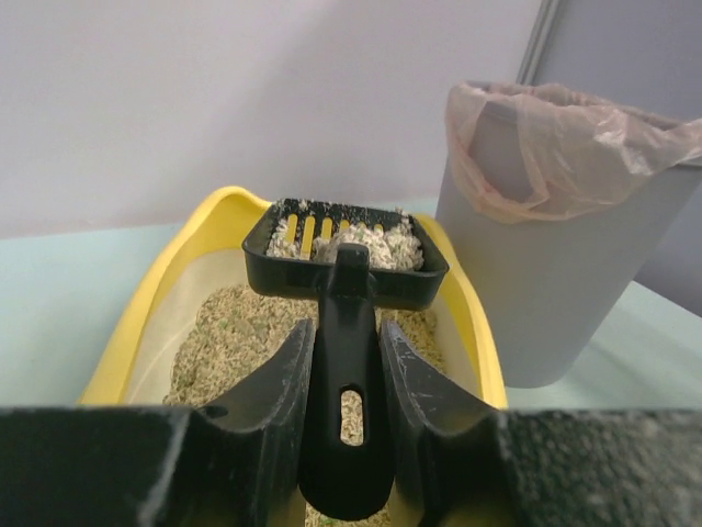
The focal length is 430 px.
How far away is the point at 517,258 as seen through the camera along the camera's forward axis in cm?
37.6

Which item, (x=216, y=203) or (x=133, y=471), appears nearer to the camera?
(x=133, y=471)

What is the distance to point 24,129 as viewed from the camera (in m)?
0.496

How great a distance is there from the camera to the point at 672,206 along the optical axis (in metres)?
0.349

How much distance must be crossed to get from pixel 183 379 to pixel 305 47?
49.5cm

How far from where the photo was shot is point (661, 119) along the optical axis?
44.6cm

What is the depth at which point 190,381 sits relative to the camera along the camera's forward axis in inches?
14.83

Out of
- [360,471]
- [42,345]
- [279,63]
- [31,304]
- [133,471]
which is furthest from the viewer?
[279,63]

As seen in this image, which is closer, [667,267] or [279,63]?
[279,63]

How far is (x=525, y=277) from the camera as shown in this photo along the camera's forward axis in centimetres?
38.2

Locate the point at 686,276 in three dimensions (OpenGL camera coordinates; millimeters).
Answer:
(571, -15, -731)

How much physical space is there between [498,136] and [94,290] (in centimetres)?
44.7

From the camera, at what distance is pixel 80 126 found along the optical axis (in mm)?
525

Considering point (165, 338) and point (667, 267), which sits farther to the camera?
point (667, 267)

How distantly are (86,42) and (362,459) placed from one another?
1.909 feet

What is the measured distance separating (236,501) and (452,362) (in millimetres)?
360

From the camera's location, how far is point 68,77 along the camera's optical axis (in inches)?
19.45

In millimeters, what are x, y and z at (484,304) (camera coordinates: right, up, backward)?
(126, -36, -416)

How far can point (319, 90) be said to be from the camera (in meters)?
0.672

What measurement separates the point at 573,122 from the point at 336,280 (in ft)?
0.748

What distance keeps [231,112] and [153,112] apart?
106 mm

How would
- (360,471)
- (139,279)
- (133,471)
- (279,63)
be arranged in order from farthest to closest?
(279,63) → (139,279) → (360,471) → (133,471)

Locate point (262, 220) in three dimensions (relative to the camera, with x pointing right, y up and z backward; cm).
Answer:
(-5.2, 2.6, -24.1)
